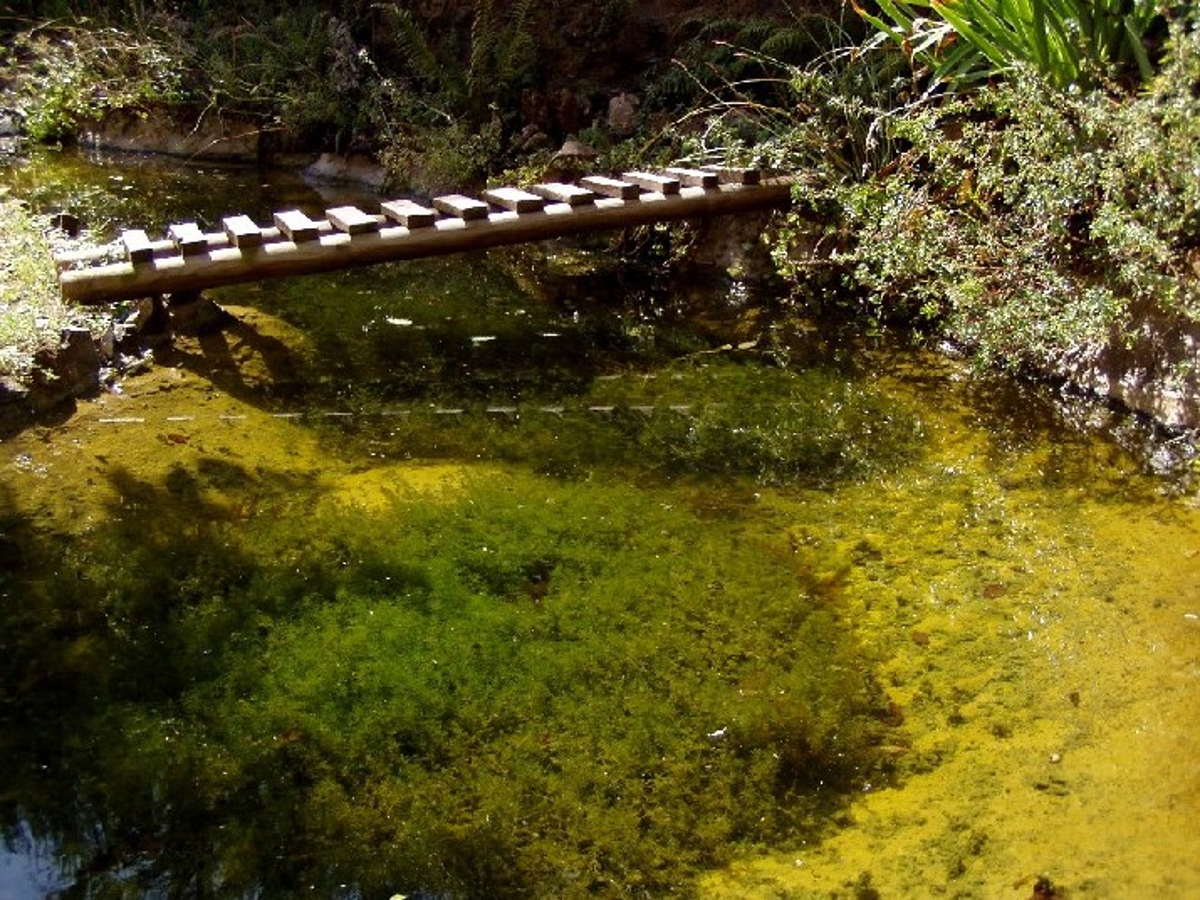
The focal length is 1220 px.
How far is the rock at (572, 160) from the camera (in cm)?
731.6
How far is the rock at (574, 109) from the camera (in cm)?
810.9
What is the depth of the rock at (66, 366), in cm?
476.6
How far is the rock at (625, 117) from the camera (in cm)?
792.6
